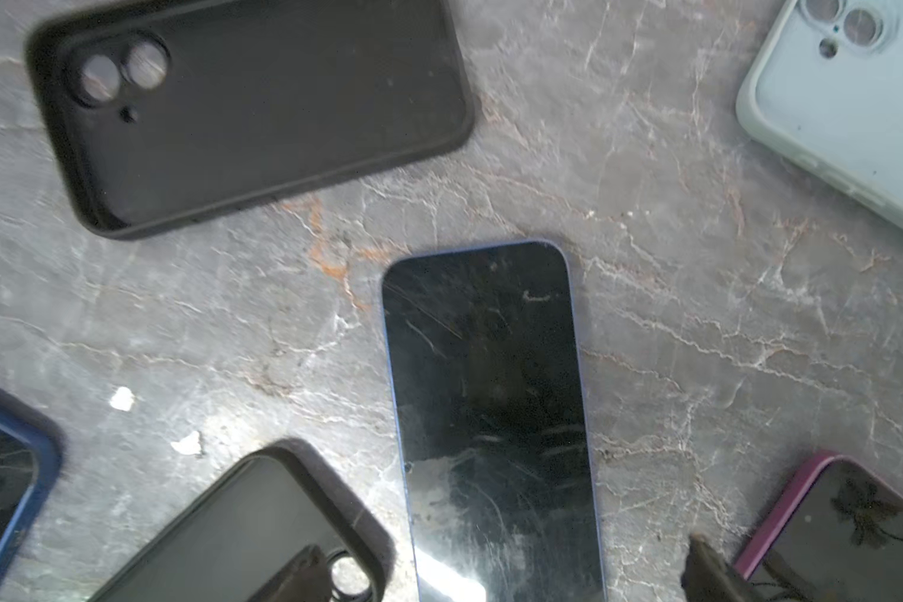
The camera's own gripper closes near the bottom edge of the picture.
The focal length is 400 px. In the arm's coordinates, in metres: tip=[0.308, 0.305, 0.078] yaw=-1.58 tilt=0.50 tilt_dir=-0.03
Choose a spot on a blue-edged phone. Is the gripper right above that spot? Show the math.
Blue-edged phone: at (491, 443)
Where the gripper would land: (496, 487)
Gap right in the image ≈ -0.001 m
Gap up in the image ≈ 0.016 m
Image right, in the arm's axes = (cos(yaw), sin(yaw)) = (cos(-1.58), sin(-1.58)) = (-0.009, -1.000)
Image up, in the arm's axes = (-sin(yaw), cos(yaw)) = (1.000, -0.009)
Move = gap right × image right + gap up × image up = -0.001 × (-0.009, -1.000) + 0.016 × (1.000, -0.009) = (0.016, 0.001) m
Target = tip + move = (0.308, 0.305) + (0.016, 0.001) = (0.324, 0.306) m
Length of the move = √(0.016² + 0.001²) = 0.016 m
Lined up (within 0.02 m)? 0.016 < 0.02, so yes
